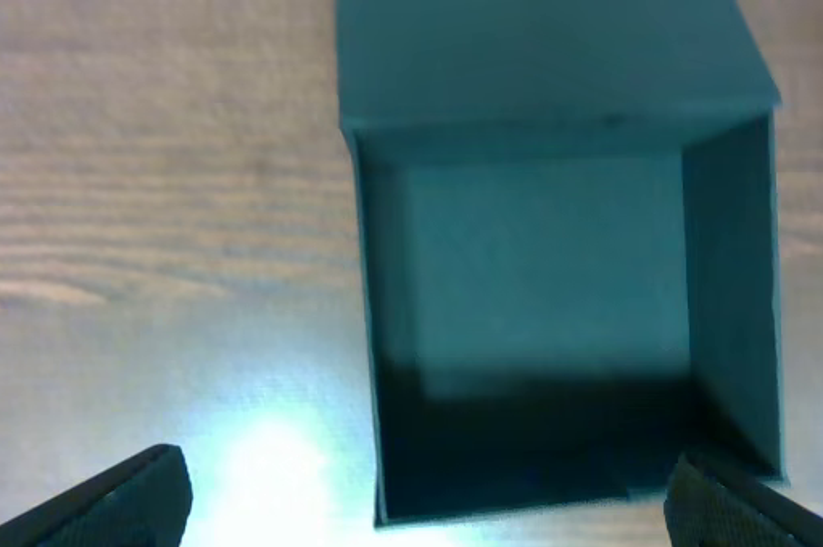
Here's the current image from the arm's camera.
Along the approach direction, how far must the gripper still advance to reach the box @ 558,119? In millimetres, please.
172 millimetres
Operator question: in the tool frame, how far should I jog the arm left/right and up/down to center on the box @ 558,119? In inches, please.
Right 2.4 inches, up 1.5 inches
